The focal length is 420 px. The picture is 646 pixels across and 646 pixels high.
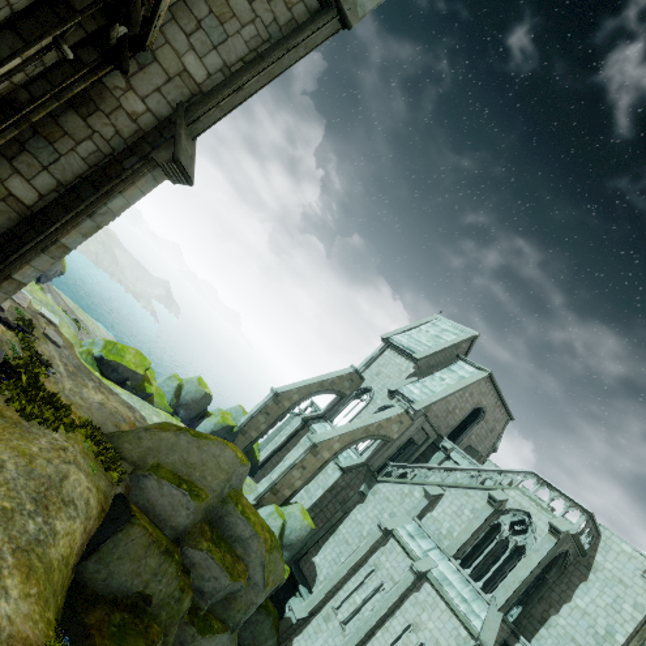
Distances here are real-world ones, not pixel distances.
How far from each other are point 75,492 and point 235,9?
540 inches

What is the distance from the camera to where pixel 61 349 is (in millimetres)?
21410

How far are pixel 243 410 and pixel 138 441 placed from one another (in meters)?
14.3

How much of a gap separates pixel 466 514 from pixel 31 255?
23.3 meters

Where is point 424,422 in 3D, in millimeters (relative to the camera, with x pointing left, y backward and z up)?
(-7393, -29402, -7171)

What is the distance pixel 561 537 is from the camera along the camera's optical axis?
63.4 ft

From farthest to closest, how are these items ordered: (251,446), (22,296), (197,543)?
(251,446)
(22,296)
(197,543)

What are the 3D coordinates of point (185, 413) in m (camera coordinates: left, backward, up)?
(9.28, -29.13, -6.24)

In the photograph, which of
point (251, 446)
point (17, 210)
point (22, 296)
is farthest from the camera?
point (251, 446)

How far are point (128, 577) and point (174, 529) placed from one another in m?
3.16

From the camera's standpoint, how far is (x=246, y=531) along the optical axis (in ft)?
59.7

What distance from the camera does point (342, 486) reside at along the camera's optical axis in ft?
91.5

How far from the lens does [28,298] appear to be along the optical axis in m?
22.3

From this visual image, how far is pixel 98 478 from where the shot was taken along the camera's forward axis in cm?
1451

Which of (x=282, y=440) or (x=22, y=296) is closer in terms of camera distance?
(x=22, y=296)

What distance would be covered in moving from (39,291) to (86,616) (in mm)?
19059

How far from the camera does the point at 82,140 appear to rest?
941cm

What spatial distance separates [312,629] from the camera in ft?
72.9

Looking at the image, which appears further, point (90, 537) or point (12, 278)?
point (90, 537)

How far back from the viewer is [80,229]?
9579 millimetres

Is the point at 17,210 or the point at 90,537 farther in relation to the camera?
the point at 90,537

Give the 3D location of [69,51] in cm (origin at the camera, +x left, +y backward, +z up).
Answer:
(336, -589, 362)

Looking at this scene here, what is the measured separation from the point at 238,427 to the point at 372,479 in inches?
414
